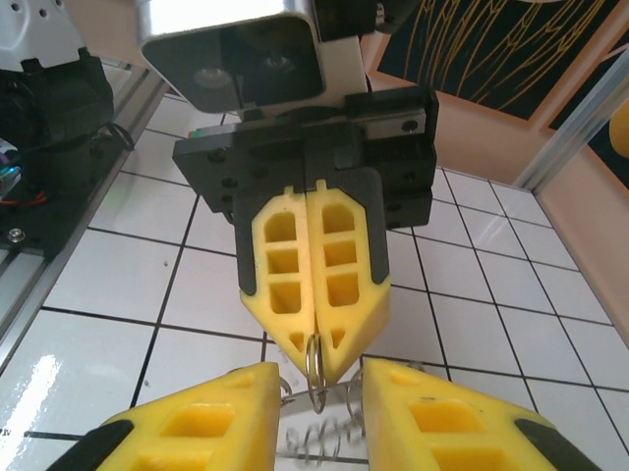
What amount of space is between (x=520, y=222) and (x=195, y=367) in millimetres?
588

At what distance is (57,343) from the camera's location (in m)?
0.32

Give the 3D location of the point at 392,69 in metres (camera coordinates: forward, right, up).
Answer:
(0.649, 0.132, 0.287)

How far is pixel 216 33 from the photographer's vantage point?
0.09 metres

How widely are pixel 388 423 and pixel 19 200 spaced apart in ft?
1.49

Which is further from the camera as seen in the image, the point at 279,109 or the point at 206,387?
the point at 279,109

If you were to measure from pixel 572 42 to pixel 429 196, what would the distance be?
65.5 centimetres

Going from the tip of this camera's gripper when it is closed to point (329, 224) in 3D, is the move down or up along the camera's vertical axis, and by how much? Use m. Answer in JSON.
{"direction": "up", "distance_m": 0.040}

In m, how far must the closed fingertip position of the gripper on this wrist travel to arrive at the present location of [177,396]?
0.04

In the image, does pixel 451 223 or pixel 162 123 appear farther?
pixel 451 223

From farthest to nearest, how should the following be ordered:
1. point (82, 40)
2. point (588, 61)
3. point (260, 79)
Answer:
point (588, 61) > point (82, 40) > point (260, 79)

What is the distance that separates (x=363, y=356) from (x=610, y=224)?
0.52 metres

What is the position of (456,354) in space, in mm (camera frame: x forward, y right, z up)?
(433, 160, -129)

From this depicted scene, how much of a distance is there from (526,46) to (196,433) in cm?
75.2

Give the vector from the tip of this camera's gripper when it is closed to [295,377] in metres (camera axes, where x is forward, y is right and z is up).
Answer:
(0.267, -0.020, -0.094)

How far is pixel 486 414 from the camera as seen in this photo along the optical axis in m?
0.07

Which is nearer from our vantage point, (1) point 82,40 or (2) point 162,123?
(1) point 82,40

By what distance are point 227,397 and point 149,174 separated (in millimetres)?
468

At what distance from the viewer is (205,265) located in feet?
1.36

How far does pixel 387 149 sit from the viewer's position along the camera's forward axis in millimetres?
160

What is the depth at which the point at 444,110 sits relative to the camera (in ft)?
2.31

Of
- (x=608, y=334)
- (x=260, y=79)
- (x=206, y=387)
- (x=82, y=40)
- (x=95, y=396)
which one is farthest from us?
(x=608, y=334)

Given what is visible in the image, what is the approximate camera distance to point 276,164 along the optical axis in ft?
0.48

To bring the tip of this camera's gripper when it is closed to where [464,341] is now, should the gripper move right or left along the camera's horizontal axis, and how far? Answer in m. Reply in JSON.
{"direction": "right", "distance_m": 0.173}

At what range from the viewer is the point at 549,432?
2.37 inches

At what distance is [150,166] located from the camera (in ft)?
1.62

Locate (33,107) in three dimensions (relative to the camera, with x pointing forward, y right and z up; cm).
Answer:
(32.2, -23.5, 11.1)
